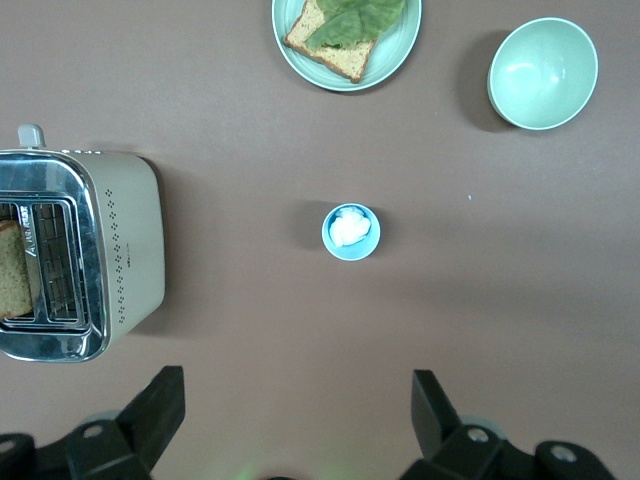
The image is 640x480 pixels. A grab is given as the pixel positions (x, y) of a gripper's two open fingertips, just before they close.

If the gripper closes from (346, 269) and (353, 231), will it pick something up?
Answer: Yes

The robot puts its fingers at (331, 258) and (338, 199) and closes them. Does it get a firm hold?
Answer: Yes

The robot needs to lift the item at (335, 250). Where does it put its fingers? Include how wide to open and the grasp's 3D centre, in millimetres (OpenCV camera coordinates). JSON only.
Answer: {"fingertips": [[358, 262], [360, 201]], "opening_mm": 87, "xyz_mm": [51, -17, 545]}

